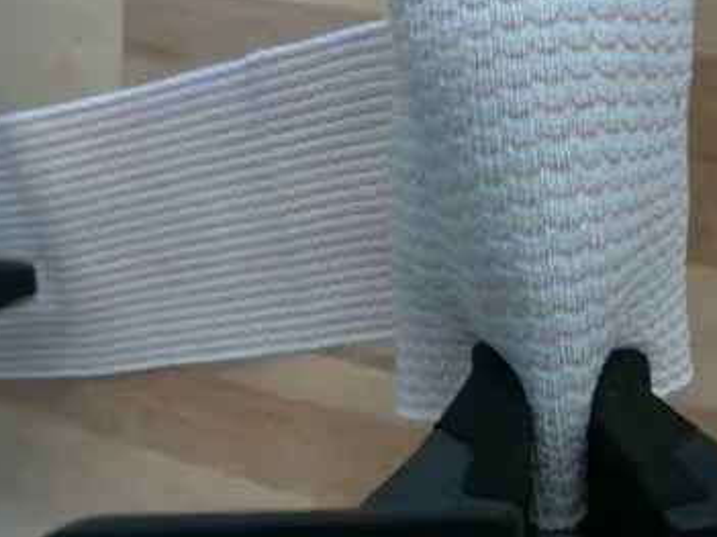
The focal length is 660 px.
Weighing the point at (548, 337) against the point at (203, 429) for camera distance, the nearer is the point at (548, 337).
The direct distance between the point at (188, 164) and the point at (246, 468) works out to 86 millimetres.
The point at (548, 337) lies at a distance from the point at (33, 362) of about 182 millimetres.
